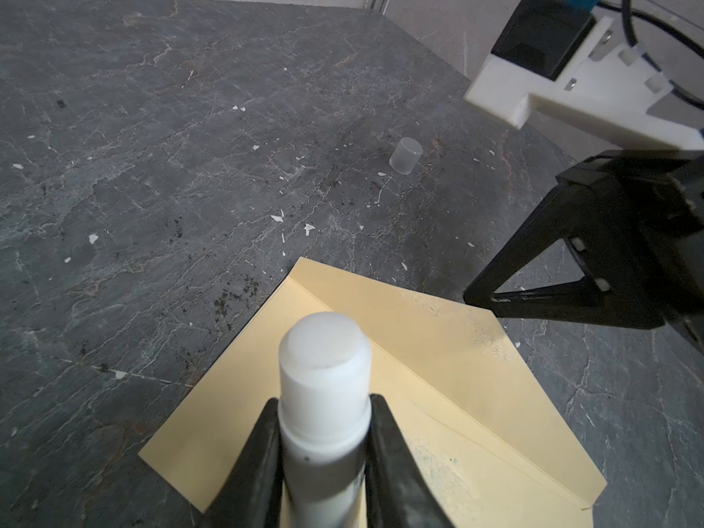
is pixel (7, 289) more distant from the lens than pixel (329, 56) no
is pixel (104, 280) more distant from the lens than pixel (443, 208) no
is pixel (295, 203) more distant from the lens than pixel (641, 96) yes
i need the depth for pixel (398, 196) 28.4 centimeters
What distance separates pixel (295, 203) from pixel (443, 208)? 15.4 centimeters
